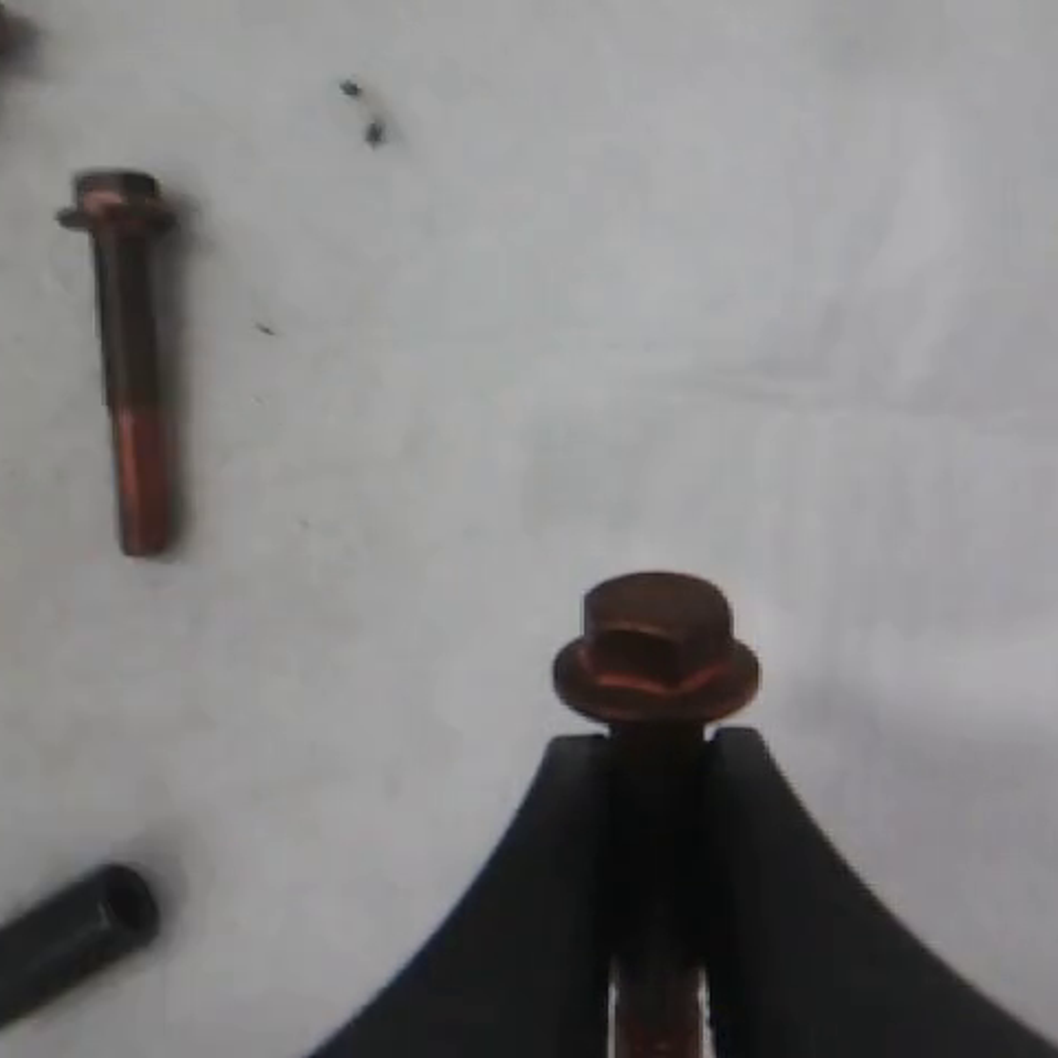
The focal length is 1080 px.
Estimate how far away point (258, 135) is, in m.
0.235
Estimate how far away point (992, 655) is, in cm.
24.6
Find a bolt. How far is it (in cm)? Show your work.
Pixel: (122, 210)
Edges: (106, 170), (171, 508)
Span in pixels = sqrt((171 - 106)^2 + (508 - 170)^2) = 344 px
True span ≈ 7.1 cm
Distance from the camera = focal length * true span / span in pixels = 1080 * 7.1 / 344 = 22.3 cm
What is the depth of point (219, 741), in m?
0.237
